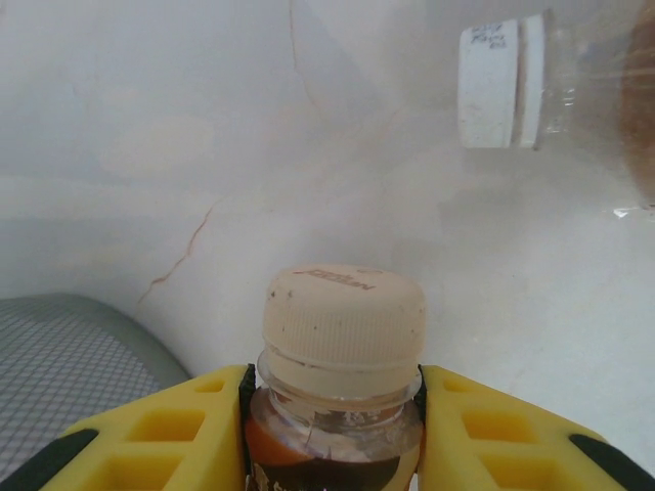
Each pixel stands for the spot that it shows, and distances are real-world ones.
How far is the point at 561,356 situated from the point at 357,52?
0.13 metres

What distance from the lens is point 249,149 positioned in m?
0.17

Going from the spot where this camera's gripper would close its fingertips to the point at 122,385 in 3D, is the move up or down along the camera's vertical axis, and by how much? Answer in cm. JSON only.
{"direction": "down", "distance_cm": 2.1}

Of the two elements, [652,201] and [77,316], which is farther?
[77,316]

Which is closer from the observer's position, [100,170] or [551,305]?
[551,305]

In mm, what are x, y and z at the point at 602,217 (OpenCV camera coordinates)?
(87, -9, 125)

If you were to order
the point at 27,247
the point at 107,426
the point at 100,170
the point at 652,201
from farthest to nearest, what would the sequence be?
the point at 27,247 → the point at 100,170 → the point at 652,201 → the point at 107,426

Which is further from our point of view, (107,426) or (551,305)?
(551,305)

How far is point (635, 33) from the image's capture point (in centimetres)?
12.0

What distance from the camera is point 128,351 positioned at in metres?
0.17

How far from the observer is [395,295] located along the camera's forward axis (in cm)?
7.4

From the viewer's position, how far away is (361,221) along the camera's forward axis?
0.499 ft

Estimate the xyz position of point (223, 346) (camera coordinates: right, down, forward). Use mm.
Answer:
(-45, 44, 176)

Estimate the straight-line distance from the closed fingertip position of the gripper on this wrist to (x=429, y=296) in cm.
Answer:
6.5

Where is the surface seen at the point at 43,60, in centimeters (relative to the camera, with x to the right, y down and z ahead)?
(-14.5, -9.5, 20.4)

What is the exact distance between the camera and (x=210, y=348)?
179 millimetres

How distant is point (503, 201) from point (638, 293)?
4.9cm

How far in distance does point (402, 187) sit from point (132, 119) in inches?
5.14

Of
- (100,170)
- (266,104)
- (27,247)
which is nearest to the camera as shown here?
(266,104)

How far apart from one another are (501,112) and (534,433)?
69 mm

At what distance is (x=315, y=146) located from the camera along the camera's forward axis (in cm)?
15.7

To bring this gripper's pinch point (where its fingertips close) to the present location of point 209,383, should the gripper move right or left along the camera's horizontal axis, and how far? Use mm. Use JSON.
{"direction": "left", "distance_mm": 25}

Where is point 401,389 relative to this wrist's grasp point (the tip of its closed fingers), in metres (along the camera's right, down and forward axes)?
(0.013, -0.007, -0.019)

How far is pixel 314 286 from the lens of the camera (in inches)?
2.99

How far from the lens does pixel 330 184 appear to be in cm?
15.6

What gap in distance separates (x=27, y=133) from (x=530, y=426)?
0.26m

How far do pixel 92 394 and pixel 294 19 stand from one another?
0.524ft
